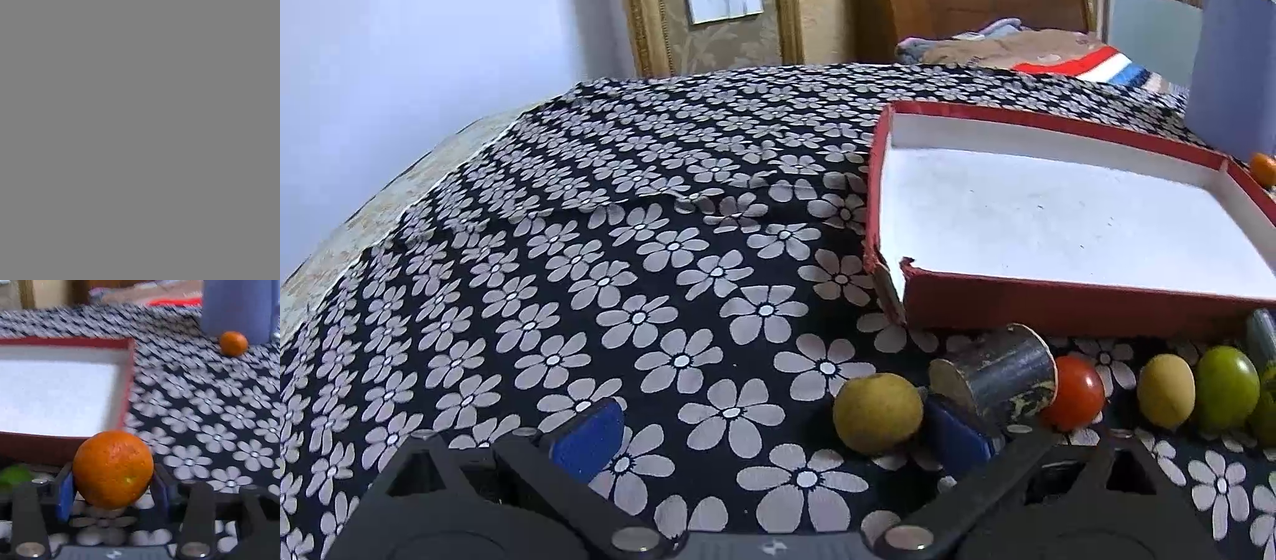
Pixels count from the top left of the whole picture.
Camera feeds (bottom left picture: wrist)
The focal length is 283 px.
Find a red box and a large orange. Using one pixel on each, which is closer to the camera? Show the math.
Red box: pixel (7, 435), depth ≈ 19.6 cm
Large orange: pixel (113, 468), depth ≈ 12.1 cm
Comparison: 12.1 < 19.6
Answer: large orange
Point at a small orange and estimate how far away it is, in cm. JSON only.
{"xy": [233, 343], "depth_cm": 38.5}
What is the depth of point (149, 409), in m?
0.276
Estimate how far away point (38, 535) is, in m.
0.063
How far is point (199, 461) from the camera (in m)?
0.214
